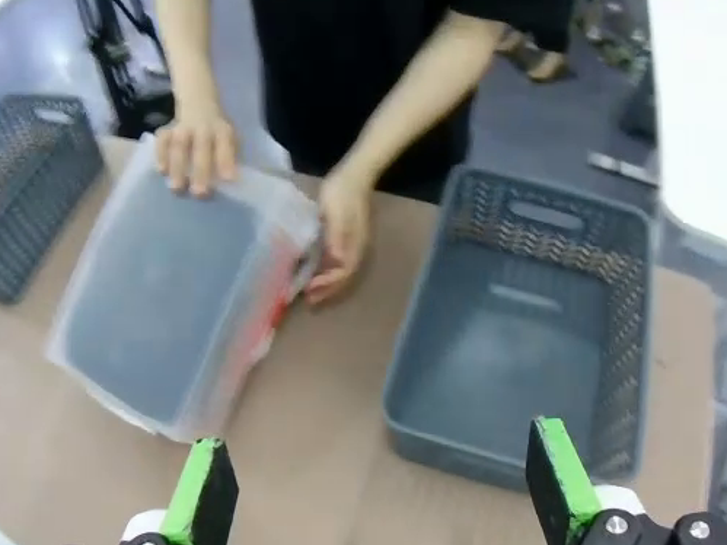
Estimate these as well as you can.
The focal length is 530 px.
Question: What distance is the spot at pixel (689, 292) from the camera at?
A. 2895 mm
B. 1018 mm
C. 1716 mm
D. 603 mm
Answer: D.

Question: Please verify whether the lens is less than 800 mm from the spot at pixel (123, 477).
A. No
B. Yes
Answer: B.

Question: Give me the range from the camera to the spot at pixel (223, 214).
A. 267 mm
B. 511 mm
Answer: B.

